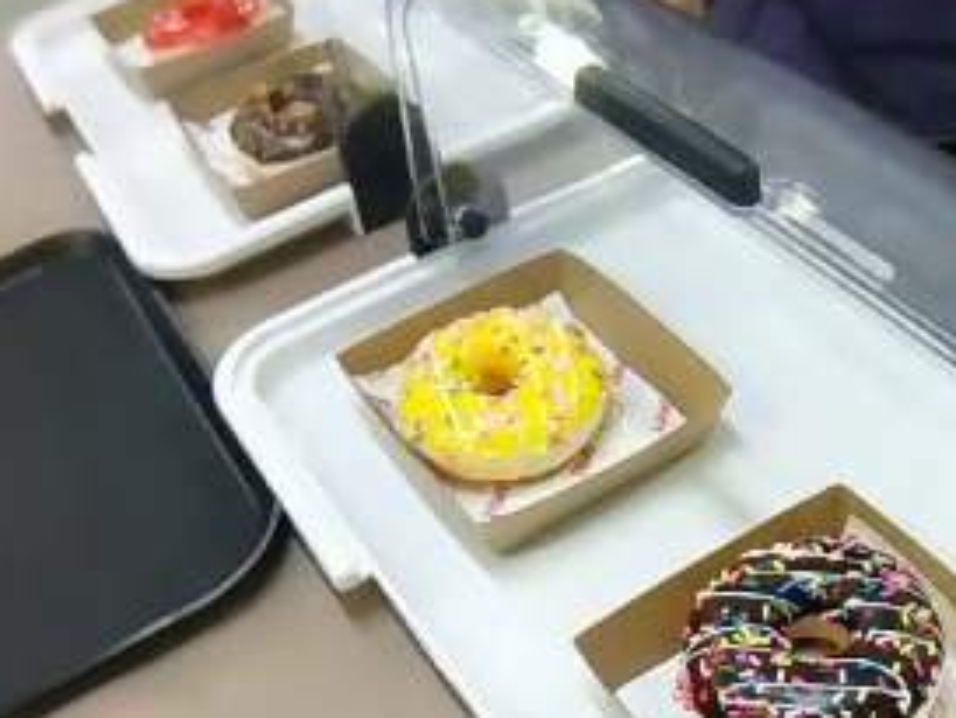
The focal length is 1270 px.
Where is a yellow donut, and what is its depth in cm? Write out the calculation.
Position in the image: (506, 390)
Endpoints: (397, 395), (607, 395)
Span in the image = 607 − 397 = 210 px
Actual span ≈ 9.3 cm
Distance from the camera = focal length × actual span / span in the image = 1270 × 9.3 / 210 = 56.2 cm
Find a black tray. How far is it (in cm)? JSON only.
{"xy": [8, 495], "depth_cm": 57.2}
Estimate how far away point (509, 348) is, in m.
0.57
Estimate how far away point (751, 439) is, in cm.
56.4
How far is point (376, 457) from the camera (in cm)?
56.7
